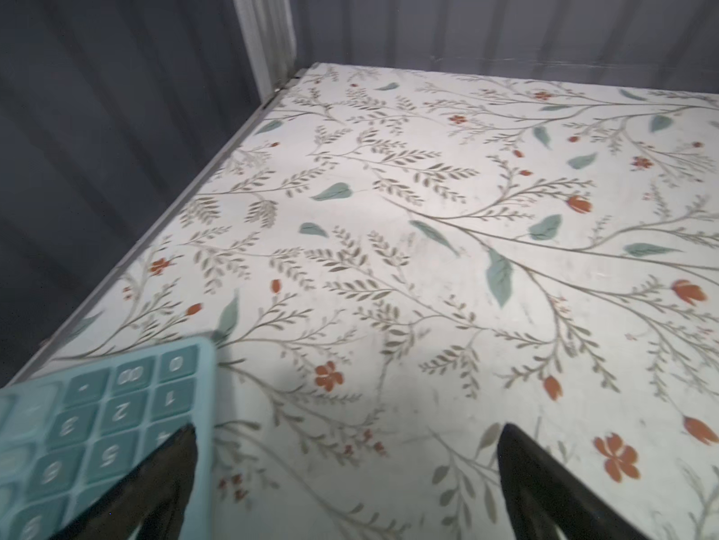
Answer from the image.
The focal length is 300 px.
Question: Estimate how far from the lens the spot at x=271, y=494 is. Tell me briefly.
Answer: Estimated at 126 millimeters.

Question: How far do you reckon the spot at x=111, y=325 is from the spot at x=79, y=347? Tell me briefly.
Answer: About 18 millimeters, straight-line.

Question: Compute the depth of the spot at x=111, y=325 in camera coordinates. Tell me briefly.
Answer: Approximately 175 millimeters.

Question: Find the distance between the spot at x=270, y=256 and the camera. Tell me briefly.
Answer: About 201 millimeters from the camera.

Question: Compared to the spot at x=97, y=393, how much farther from the lens is the spot at x=79, y=347? Answer in a sentence.
Answer: The spot at x=79, y=347 is farther by 31 millimeters.

Question: Which is the more distant of the spot at x=682, y=305 and the spot at x=688, y=63? Answer in a sentence.
Answer: My answer is the spot at x=688, y=63.

